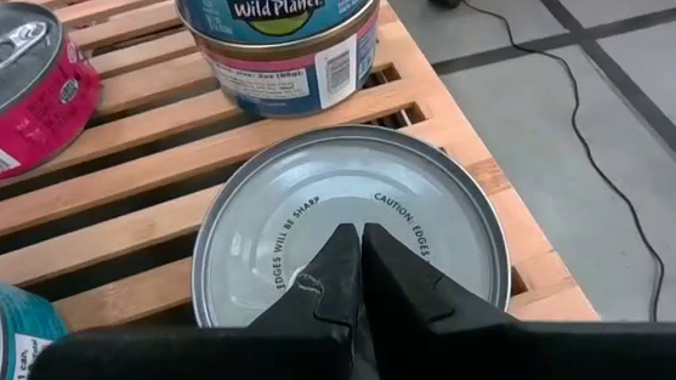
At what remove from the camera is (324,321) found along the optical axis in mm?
60

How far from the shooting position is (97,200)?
0.16 m

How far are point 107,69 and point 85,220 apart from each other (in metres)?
0.09

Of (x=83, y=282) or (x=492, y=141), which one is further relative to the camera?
(x=492, y=141)

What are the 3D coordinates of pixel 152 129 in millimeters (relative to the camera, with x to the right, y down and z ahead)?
(-85, -28, 178)

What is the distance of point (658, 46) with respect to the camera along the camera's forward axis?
1537 millimetres

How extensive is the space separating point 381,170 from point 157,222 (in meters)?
0.09

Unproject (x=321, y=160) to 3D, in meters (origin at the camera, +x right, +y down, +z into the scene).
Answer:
(-0.006, -0.010, 0.137)

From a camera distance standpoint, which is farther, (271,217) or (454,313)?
(271,217)

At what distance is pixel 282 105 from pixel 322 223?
0.201ft

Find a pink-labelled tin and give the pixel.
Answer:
(3, 90)

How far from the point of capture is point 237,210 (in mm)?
130

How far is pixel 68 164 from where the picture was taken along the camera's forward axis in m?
0.17

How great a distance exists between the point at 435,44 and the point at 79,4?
1595 millimetres

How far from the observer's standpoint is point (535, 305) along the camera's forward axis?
0.430 ft

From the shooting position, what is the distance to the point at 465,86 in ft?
4.96

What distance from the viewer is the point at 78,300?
0.463 feet
